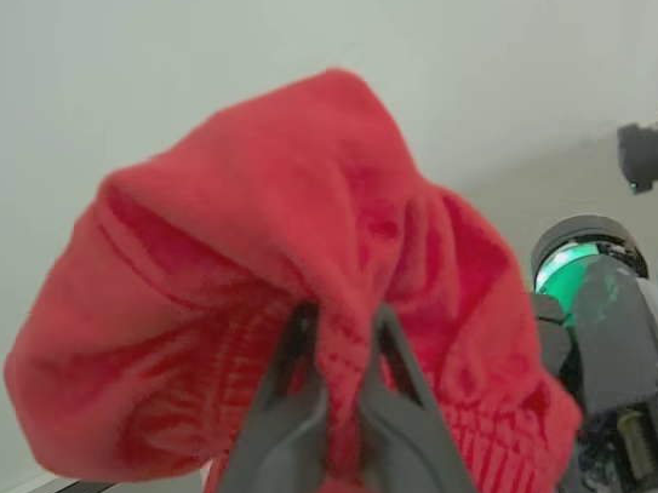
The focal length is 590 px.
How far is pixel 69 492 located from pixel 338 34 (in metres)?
0.643

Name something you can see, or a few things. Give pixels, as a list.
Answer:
- bright red soft fabric garment (276, 293)

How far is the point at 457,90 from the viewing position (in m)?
0.920

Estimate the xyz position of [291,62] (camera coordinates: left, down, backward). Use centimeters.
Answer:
(4.3, -21.3, -69.2)

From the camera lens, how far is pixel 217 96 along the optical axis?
644 mm

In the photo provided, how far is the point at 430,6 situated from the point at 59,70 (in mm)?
502

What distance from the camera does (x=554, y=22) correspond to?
102.6cm

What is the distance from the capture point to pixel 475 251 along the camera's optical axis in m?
0.122

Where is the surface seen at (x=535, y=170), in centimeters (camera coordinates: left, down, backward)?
(-41.1, -15.2, -118.3)

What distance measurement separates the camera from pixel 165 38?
1.910 ft

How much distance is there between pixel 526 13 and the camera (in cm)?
96.5

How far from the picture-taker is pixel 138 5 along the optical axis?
21.76 inches

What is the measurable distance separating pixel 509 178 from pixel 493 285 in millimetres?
1058

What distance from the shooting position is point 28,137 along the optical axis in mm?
529

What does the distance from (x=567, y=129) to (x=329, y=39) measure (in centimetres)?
68.9
